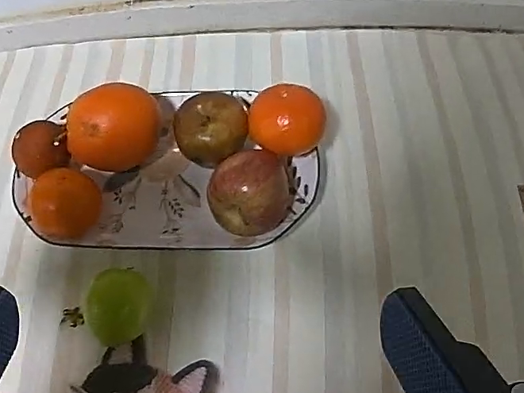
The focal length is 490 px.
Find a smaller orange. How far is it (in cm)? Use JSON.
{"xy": [287, 117], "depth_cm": 37.5}
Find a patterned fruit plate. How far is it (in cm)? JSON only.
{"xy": [154, 206], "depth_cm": 42.0}
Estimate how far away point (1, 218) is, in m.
0.44
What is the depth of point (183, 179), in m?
0.43
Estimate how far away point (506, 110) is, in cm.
43.1
